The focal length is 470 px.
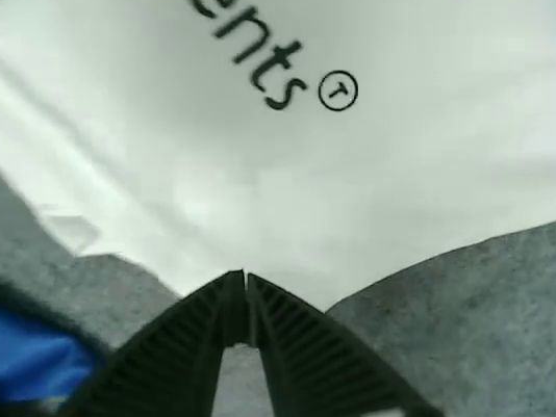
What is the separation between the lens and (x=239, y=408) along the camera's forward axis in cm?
23.0

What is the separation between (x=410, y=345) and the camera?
0.218 metres

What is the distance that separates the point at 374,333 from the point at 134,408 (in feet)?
0.491

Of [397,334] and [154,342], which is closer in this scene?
[154,342]

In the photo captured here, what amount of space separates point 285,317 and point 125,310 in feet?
0.380

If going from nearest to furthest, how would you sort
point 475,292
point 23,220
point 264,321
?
point 264,321 → point 23,220 → point 475,292

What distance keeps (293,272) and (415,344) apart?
7.5cm

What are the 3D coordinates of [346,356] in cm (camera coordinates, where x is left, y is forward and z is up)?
(-1.4, 9.6, -3.0)

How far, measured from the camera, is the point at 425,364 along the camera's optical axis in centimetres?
22.3

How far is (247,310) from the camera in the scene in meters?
0.123

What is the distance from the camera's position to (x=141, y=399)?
8.5 centimetres

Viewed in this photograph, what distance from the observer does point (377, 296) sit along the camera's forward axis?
0.205 metres

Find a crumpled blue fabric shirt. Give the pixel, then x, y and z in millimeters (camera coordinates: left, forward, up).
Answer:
(4, 360), at (113, 194, -63)

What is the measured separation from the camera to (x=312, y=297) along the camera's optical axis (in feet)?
0.629

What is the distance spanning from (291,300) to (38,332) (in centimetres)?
13.1

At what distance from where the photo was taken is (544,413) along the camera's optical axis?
240 millimetres

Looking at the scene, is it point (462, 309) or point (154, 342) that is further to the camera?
point (462, 309)

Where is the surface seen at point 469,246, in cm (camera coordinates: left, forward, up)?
(-7.9, 19.5, -1.6)
